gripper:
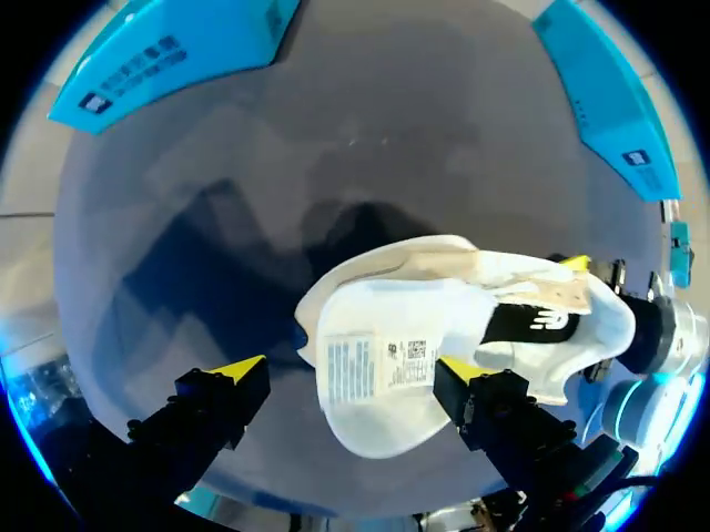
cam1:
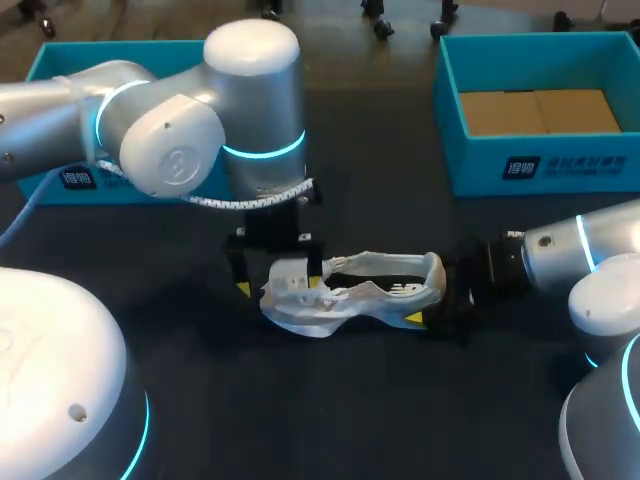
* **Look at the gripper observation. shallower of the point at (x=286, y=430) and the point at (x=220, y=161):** point at (x=220, y=161)
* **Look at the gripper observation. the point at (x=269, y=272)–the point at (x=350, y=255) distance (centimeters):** 6.8
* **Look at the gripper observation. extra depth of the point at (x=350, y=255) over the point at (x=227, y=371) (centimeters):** 10.5
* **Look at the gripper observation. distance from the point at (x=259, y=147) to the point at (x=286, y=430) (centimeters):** 28.3
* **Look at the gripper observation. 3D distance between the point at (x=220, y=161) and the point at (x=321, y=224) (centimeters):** 11.5
